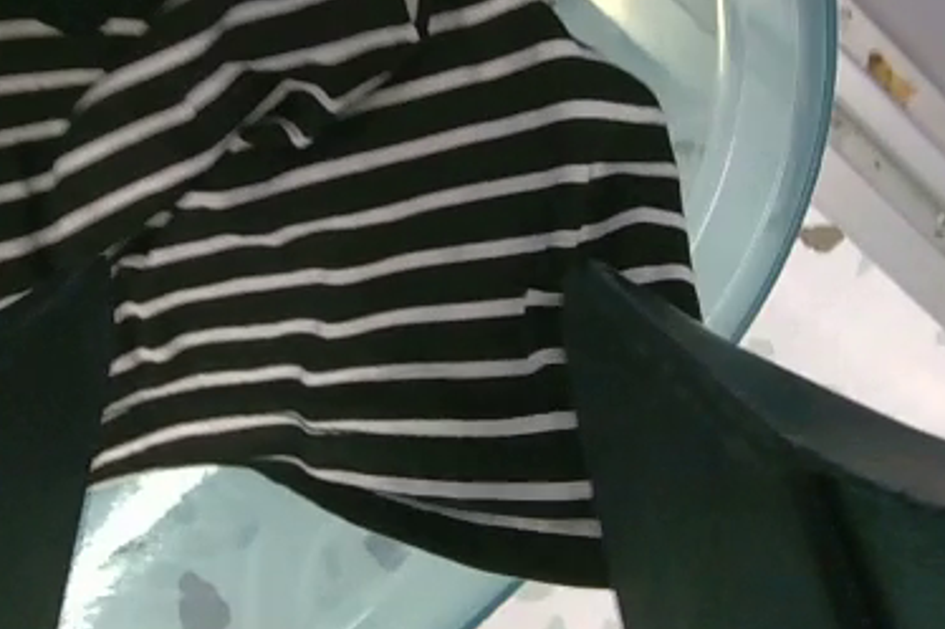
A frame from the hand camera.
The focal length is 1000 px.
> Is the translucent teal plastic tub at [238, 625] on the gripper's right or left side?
left
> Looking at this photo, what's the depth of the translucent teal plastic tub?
10.0 in
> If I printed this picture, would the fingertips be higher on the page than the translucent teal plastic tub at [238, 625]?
yes
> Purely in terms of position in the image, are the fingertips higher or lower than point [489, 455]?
higher
